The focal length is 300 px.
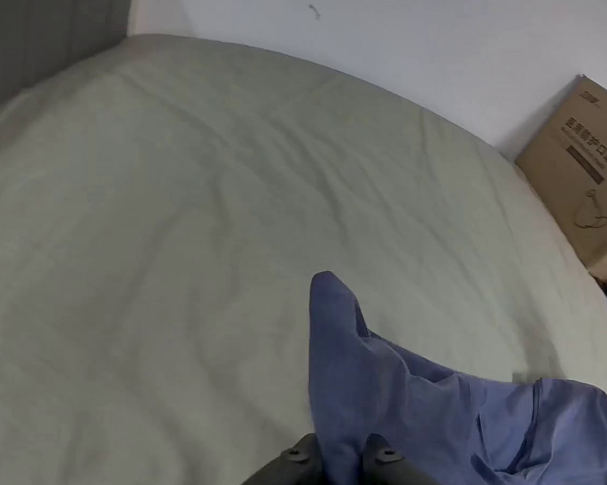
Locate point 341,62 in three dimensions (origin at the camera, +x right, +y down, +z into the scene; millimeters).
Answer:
(103, -605, 909)

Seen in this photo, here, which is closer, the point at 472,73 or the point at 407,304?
the point at 407,304

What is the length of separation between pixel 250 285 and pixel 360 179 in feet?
0.811

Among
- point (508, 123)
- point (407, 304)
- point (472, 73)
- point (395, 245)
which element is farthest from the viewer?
point (508, 123)

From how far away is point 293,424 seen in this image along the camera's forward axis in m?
0.180

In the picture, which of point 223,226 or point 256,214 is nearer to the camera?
point 223,226

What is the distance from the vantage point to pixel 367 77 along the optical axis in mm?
934

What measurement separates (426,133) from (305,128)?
1.289 feet

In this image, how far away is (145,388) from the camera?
0.560ft

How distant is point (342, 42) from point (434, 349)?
0.970m

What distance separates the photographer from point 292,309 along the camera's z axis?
0.810ft

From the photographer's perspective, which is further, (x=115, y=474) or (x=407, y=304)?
(x=407, y=304)

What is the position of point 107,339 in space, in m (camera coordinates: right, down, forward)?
(-0.145, 0.062, 0.185)

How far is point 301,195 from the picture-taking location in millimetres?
358

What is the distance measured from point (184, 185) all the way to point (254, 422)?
0.815 ft

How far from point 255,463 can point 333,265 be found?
7.54 inches

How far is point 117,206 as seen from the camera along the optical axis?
0.892ft

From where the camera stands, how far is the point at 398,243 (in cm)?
35.1

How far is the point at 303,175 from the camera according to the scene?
0.387 metres

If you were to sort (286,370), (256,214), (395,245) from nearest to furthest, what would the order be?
(286,370) → (256,214) → (395,245)

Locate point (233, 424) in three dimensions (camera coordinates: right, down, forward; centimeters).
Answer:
(-5.0, 11.6, 17.1)

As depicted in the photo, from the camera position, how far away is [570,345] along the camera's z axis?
1.104ft

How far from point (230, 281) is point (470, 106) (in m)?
1.099
